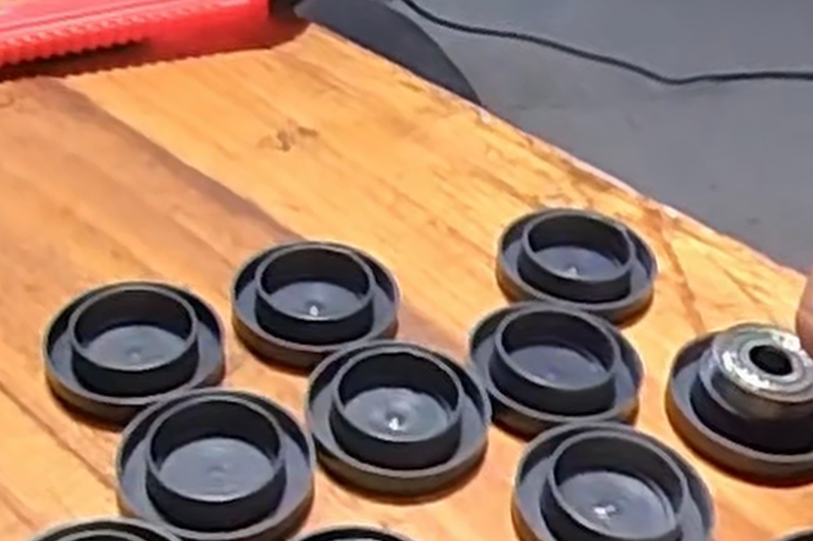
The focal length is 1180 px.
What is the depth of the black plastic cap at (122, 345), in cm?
22.3
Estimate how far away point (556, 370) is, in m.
0.224
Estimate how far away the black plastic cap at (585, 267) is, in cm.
25.3
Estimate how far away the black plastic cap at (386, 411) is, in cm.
21.2
